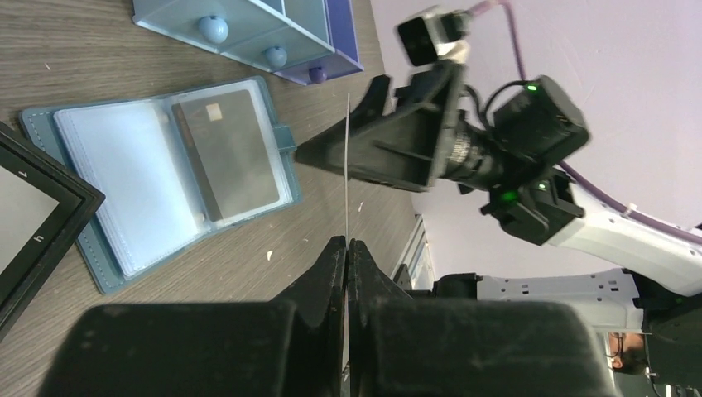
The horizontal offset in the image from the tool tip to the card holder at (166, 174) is 4.6 inches to the left.
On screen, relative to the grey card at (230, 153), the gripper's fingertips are lower.
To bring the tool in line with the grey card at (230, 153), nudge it left.
